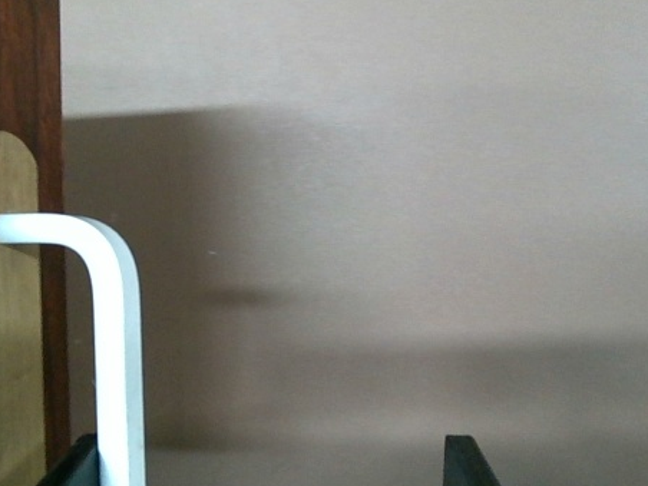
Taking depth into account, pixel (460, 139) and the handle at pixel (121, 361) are 0.194 metres apart.
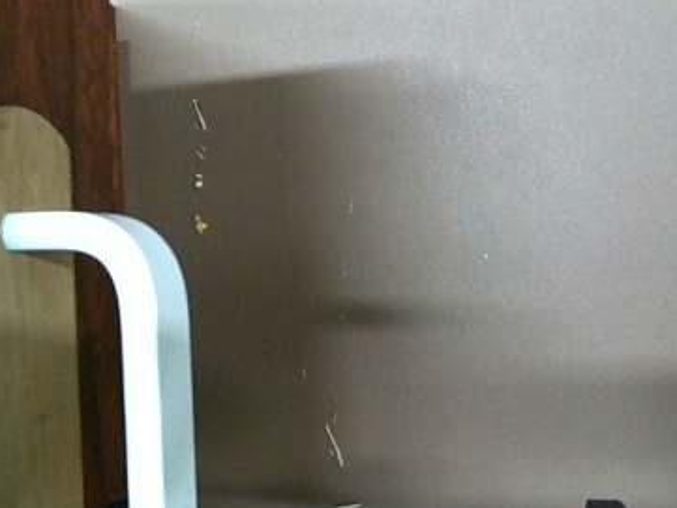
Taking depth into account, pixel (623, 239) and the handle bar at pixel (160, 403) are 0.172 metres apart.
